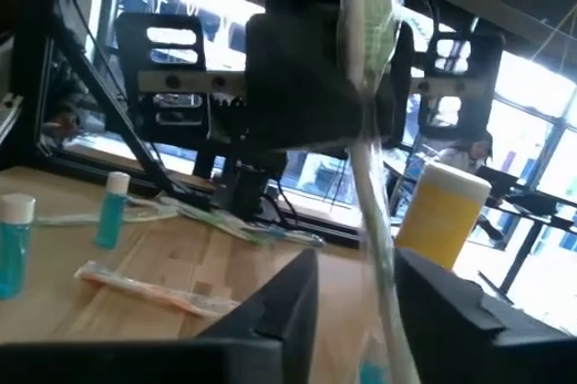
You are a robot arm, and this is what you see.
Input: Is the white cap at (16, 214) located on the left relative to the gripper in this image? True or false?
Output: true
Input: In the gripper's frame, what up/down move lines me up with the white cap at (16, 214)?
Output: down: 2.4 in
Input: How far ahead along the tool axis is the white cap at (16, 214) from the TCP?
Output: 7.1 in
